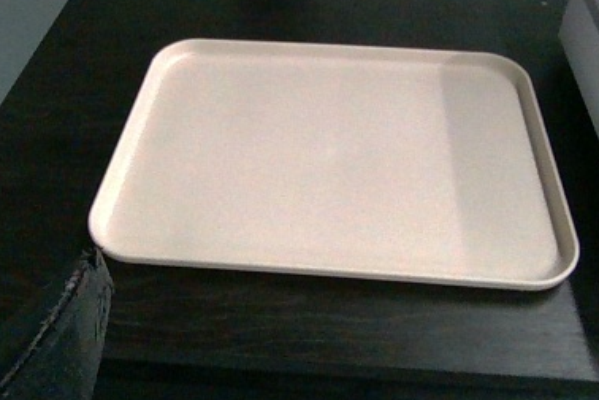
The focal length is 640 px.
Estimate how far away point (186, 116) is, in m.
0.487
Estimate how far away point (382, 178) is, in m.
0.439
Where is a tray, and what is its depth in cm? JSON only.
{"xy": [278, 157], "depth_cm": 45.6}
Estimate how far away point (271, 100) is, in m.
0.502
